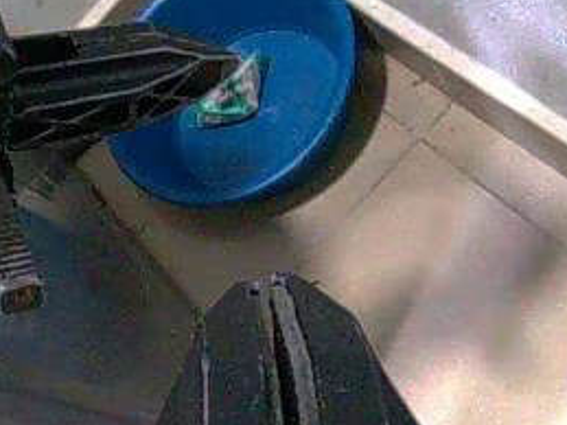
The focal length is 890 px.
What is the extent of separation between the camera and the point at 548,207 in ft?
2.82

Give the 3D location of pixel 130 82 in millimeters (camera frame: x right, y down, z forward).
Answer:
(-48, -41, 270)

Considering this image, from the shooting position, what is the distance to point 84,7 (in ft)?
3.52

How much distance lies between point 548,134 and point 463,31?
0.11m

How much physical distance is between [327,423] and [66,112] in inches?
7.85

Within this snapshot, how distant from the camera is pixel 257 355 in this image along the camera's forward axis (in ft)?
0.28

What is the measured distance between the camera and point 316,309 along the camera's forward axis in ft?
0.31

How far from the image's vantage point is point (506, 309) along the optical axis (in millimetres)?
845

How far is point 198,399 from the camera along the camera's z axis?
0.08 meters

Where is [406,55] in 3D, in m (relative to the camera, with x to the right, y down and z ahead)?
(0.124, -0.162, 0.929)

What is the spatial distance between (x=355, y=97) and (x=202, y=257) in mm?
246

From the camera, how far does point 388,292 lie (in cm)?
89.6

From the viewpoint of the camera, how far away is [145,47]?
276mm

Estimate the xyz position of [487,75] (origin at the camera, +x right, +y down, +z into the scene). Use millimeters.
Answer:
(177, -121, 803)

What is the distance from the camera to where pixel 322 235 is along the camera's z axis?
3.098 ft
